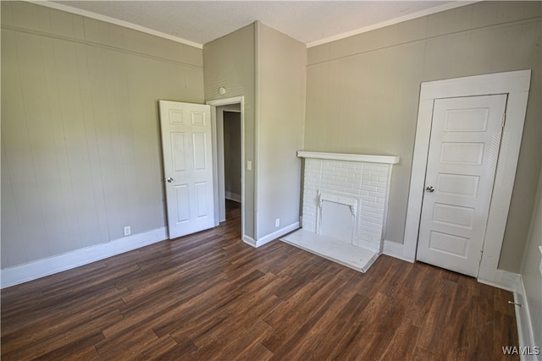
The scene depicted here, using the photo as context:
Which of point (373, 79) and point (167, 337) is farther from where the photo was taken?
point (373, 79)

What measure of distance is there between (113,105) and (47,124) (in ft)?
2.24

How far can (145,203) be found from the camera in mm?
3371

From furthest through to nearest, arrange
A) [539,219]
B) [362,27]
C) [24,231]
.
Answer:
[362,27] → [24,231] → [539,219]

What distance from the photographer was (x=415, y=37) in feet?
8.88

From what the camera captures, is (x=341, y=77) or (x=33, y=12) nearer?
(x=33, y=12)

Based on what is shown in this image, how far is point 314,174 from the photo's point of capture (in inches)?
145

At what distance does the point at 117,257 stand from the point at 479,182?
4.25m

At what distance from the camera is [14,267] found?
8.22 ft

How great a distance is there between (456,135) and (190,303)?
10.4 ft

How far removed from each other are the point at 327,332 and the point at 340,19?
3.21m

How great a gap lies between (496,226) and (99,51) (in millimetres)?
4678

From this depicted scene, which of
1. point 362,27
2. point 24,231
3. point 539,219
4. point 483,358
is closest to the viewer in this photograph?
point 483,358

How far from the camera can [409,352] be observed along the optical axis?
5.74 feet

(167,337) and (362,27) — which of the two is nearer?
(167,337)

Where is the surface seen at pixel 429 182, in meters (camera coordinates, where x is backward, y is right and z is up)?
(-2.78, 1.82, -0.02)

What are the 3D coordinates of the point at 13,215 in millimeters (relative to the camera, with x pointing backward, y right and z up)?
(-2445, -2596, -349)

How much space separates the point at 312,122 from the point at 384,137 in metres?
1.08

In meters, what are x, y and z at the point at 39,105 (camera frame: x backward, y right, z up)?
(-2.48, -2.36, 0.77)

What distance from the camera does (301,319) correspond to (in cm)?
206

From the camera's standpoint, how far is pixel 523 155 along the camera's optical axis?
2.25m

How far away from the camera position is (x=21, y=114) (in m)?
2.39

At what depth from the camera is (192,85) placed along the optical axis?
3.63 m
